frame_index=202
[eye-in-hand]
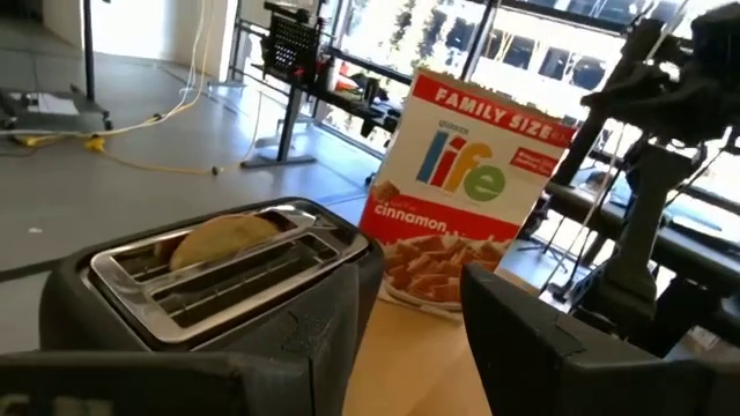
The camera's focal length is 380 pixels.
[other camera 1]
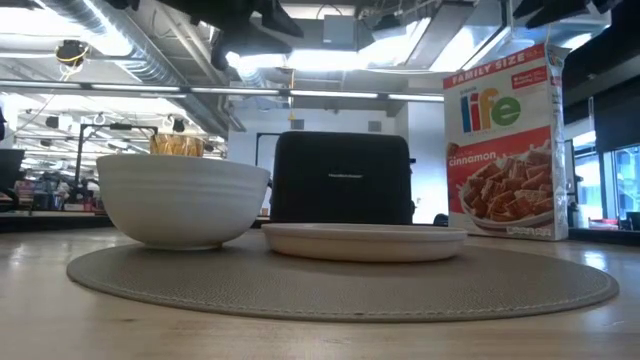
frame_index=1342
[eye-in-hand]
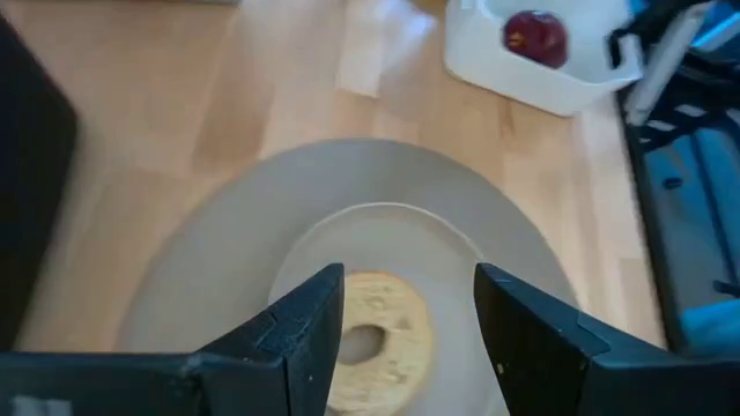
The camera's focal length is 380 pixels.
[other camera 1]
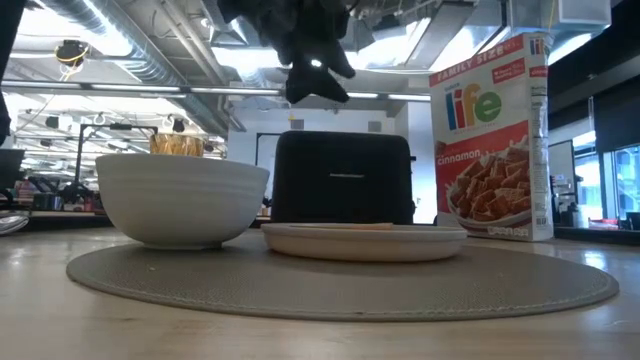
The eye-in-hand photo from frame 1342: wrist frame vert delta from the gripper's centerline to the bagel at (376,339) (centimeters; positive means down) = 12.5
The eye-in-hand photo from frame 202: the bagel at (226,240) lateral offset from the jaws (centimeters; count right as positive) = -12.2
